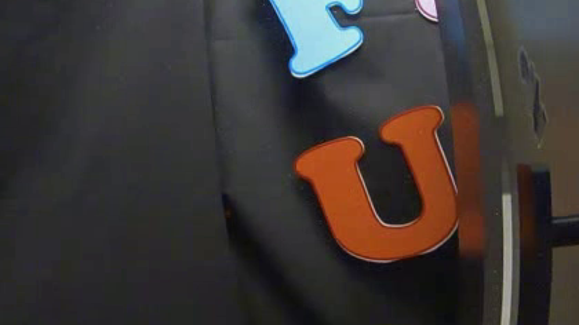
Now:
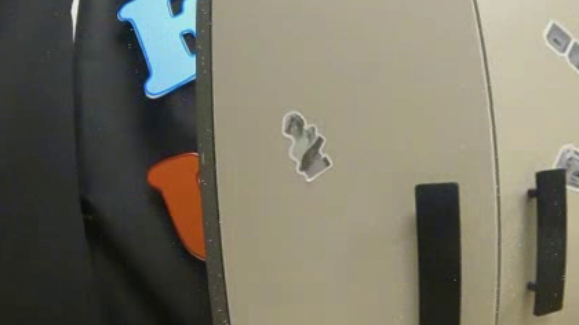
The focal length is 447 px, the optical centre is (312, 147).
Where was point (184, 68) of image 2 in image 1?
[335, 43]
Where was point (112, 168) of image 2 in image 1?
[251, 158]
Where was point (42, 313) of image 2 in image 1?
[175, 324]
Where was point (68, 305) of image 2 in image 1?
[204, 313]
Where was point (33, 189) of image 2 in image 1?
[168, 182]
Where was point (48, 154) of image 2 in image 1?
[184, 143]
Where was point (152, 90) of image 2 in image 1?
[298, 68]
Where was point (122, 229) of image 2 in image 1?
[266, 225]
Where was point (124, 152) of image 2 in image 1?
[266, 139]
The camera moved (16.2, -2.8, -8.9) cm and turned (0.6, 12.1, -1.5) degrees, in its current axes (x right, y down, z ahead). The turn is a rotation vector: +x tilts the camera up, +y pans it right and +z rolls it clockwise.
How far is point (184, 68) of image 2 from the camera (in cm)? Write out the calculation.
In image 1: (335, 43)
Lens distortion: too large to triangulate
Depth by eye ≈ 102.4 cm
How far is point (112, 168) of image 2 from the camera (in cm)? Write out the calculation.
In image 1: (251, 158)
Lens distortion: too large to triangulate
Depth by eye ≈ 102.1 cm
